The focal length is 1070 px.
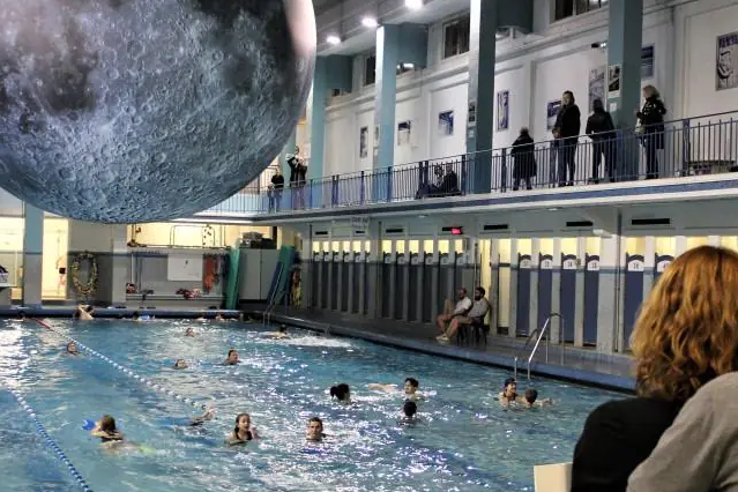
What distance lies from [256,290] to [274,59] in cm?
3788

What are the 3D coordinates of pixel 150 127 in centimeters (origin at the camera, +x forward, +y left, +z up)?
(380, 76, 41)

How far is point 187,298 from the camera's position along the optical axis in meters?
40.9

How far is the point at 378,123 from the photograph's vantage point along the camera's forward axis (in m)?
34.7

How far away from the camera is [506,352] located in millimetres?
22963

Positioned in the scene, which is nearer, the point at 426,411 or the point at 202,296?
the point at 426,411

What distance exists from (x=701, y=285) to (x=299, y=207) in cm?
3651

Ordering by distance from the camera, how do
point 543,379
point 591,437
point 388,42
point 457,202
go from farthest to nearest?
point 388,42 → point 457,202 → point 543,379 → point 591,437

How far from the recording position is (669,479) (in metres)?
1.87

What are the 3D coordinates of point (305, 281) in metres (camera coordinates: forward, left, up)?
(39.93, 2.36, -1.32)

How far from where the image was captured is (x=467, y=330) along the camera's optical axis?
83.3 ft

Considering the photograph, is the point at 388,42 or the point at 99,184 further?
the point at 388,42

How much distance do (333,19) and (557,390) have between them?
2132 centimetres

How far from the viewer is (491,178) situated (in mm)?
26780

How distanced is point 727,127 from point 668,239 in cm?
248

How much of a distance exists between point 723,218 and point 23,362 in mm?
14104

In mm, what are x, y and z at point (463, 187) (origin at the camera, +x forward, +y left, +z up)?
(28436, -2524, 1548)

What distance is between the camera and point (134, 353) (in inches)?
940

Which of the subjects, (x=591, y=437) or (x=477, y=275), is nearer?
(x=591, y=437)

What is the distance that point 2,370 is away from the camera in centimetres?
2034

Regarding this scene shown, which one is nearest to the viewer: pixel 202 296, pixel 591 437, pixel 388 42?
pixel 591 437

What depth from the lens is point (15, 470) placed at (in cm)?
1191

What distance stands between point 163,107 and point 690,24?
2065 cm
